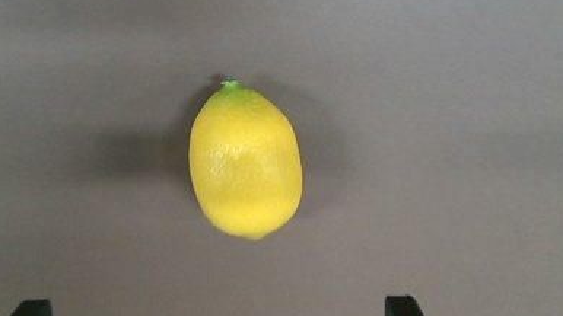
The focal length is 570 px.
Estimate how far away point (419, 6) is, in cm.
34.1
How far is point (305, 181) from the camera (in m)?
0.370
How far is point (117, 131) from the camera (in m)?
0.365
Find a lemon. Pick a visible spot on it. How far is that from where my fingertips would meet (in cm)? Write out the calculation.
Where the fingertips would meet: pixel (220, 305), depth ≈ 16.4 cm
Lemon: pixel (245, 166), depth ≈ 30.3 cm
Forward = object depth - fingertip depth = 30.3 - 16.4 = 13.9 cm
Right of the fingertips ≈ 0.5 cm
Down from the fingertips ≈ -2.4 cm
Distance = sqrt(forward^2 + right^2 + down^2) = sqrt(13.9^2 + 0.5^2 + (-2.4)^2) = 14.1 cm
